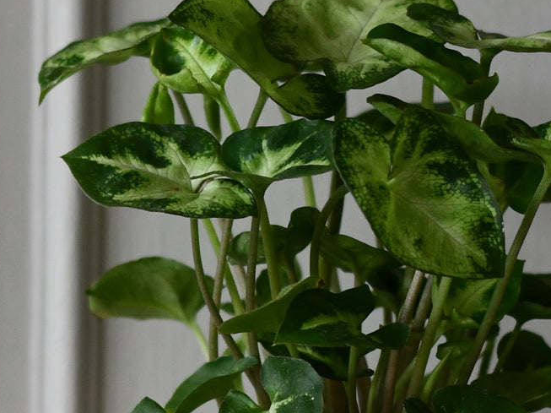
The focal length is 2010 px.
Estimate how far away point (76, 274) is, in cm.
71.4
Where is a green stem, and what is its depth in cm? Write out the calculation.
Location: (505, 278)
Endpoints: (462, 384), (548, 171)
Size in the image = √((548 - 462)² + (384 - 171)²) = 230 px
Real size ≈ 6.7 cm
Distance = focal length · real size / size in the image = 2010 · 6.7 / 230 = 58.6 cm
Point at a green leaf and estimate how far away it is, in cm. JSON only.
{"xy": [500, 41], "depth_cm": 56.2}
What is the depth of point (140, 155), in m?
0.574
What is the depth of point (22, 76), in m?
0.711
